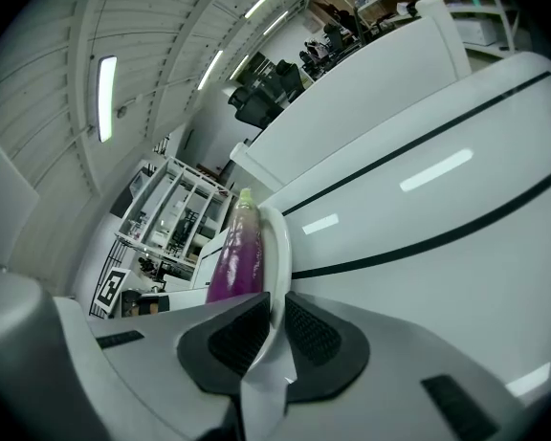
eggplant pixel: 236,257
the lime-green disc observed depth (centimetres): not in the image
